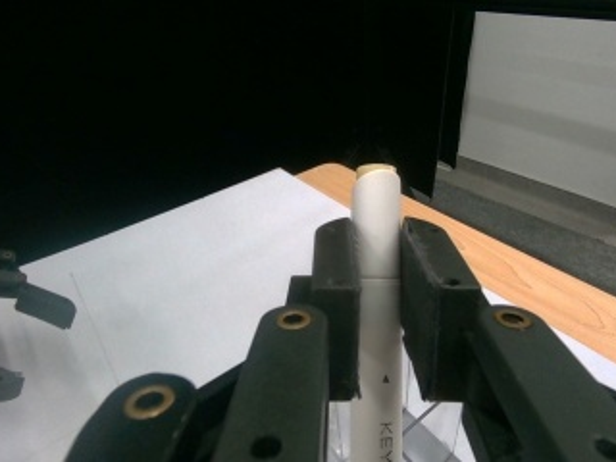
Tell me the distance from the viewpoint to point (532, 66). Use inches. 58.4 in
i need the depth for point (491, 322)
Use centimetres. 6.9 cm
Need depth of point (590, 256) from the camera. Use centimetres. 135.2 cm
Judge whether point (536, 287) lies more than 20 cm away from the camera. yes
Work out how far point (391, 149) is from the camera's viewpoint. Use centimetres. 146.1 cm
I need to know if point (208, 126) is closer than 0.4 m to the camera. no
